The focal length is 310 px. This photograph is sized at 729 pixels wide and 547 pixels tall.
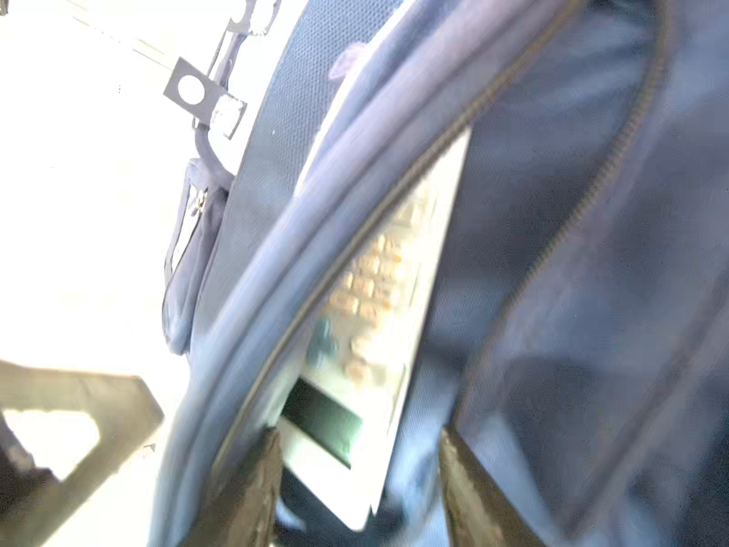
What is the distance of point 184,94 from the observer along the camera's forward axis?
0.632ft

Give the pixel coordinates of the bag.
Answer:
(605,238)

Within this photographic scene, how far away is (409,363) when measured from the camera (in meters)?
0.099

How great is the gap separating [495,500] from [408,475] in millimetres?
41

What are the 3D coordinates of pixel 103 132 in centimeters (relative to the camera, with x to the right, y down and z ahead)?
(-44.6, -22.6, 50.8)

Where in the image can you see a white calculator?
[368, 308]

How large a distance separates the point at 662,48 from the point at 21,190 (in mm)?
710

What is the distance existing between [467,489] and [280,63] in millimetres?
161

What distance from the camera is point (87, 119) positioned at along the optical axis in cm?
49.1

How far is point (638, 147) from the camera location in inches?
3.00

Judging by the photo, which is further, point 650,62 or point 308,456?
point 308,456

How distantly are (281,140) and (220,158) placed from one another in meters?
0.081

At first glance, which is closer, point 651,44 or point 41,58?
point 651,44

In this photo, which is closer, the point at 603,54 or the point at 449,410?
the point at 603,54

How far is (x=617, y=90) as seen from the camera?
0.248 feet

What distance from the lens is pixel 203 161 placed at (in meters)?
0.206

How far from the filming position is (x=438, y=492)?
0.098m

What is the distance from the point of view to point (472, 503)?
7.1cm

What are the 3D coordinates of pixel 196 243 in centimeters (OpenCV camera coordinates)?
(-11.7, -2.0, 21.0)
